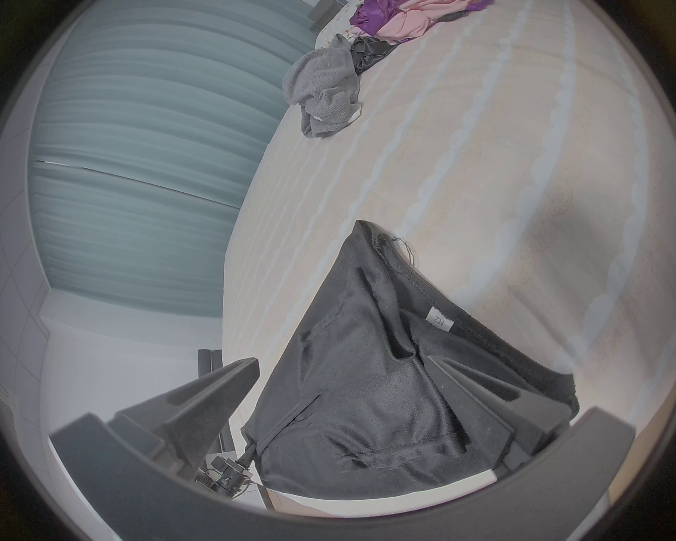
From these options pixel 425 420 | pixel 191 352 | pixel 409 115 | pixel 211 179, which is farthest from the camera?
pixel 191 352

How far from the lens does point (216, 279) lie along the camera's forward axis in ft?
5.908

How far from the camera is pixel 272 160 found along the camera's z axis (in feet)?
2.230

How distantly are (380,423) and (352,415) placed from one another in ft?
0.104

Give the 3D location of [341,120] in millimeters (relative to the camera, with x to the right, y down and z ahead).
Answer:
(6, -246, 248)

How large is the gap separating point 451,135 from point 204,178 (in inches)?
64.06

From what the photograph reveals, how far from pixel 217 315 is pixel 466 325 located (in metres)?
2.757

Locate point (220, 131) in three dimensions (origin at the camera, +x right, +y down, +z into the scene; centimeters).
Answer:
(-84.0, -99.1, 96.2)

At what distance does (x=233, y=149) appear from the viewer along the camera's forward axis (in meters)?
1.090

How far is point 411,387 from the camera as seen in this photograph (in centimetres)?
11.1

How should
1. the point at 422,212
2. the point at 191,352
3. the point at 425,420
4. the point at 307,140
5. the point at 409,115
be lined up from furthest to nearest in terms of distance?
the point at 191,352, the point at 307,140, the point at 409,115, the point at 422,212, the point at 425,420

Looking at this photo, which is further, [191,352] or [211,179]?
[191,352]

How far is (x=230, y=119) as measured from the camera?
0.933 meters

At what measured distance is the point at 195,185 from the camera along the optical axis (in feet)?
3.689

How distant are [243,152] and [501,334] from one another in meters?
1.619

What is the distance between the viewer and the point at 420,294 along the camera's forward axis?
0.131 meters

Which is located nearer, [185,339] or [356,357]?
[356,357]

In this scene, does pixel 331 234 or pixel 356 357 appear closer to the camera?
pixel 356 357

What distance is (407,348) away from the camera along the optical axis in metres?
0.117

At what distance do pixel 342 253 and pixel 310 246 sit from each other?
0.307 ft

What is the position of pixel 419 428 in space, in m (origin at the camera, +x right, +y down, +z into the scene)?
(0.058, 0.110, 0.097)

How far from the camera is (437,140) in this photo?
0.136m

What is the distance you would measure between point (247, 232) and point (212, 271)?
138.8 cm
